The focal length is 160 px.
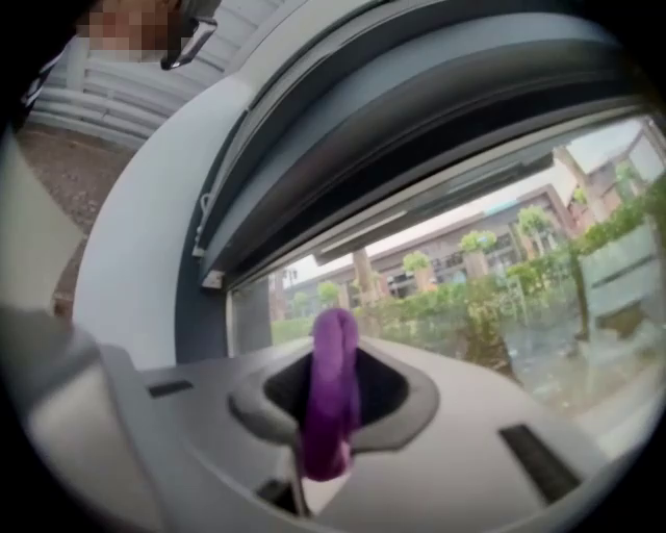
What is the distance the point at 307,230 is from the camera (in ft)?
0.461

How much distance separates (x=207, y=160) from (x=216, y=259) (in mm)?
468

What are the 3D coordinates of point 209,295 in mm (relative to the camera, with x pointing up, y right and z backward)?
(-70, -275, -288)

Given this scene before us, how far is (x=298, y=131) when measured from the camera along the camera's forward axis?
90mm

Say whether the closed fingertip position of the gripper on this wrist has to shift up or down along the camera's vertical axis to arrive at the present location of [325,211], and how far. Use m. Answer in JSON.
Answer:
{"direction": "up", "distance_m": 0.096}

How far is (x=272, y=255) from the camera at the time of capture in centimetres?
18.0

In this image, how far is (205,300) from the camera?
279 mm

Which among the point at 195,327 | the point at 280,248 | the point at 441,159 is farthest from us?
the point at 195,327

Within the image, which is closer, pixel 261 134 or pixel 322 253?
pixel 261 134

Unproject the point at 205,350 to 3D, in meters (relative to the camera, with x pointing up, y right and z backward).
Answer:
(-0.182, -0.271, -0.248)

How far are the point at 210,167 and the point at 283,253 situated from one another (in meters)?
0.477

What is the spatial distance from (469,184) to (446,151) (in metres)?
0.037

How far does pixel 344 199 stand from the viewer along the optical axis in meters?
0.116

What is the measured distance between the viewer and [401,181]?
0.312 ft

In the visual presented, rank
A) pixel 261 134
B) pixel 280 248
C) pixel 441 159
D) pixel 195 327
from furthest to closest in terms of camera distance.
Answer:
pixel 195 327, pixel 280 248, pixel 261 134, pixel 441 159

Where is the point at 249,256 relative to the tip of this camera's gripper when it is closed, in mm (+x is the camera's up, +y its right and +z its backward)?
(63, -124, -116)

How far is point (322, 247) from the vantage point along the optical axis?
166 mm

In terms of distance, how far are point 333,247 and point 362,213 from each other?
0.054 m

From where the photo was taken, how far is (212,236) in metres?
0.223

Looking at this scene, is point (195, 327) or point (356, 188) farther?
point (195, 327)

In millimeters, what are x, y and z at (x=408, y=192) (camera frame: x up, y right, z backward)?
(52, 53, -102)

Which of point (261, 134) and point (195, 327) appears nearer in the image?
point (261, 134)

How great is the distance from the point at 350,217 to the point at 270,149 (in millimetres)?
95

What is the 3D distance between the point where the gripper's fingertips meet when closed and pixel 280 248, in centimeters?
10.6

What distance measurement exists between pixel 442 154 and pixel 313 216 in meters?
0.108

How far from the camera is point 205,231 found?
8.42 inches

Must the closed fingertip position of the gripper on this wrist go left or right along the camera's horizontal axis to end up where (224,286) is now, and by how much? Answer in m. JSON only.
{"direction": "left", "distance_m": 0.235}
